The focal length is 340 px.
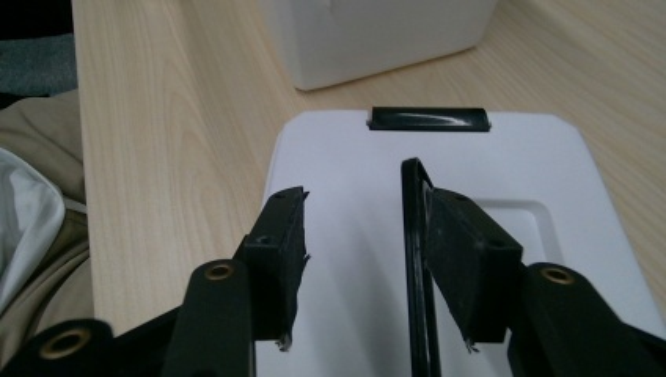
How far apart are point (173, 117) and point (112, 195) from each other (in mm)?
70

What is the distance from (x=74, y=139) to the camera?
13.69 inches

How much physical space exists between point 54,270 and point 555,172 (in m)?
0.379

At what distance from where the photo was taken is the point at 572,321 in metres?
0.055

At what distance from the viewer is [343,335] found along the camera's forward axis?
0.554ft

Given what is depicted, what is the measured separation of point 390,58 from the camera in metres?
0.246

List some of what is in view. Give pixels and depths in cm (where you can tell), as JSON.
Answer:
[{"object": "lid", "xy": [503, 157], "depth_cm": 19.0}, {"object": "thin black handle bar", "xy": [412, 236]}]

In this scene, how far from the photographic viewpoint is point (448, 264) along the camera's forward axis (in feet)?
0.281

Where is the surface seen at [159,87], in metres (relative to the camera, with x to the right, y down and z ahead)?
(-0.135, -0.079, 0.264)

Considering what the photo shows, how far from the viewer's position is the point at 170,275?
7.40 inches

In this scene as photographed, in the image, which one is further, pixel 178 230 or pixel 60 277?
pixel 60 277

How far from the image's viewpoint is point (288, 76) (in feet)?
0.873

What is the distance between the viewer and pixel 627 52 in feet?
0.877

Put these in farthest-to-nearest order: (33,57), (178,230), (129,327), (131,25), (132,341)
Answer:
(33,57) > (131,25) > (178,230) > (129,327) > (132,341)

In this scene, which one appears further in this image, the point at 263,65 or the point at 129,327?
the point at 263,65

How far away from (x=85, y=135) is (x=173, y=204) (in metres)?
0.097

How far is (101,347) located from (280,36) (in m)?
0.207

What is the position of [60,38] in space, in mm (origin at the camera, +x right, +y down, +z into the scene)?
(-1036, -570, 1291)
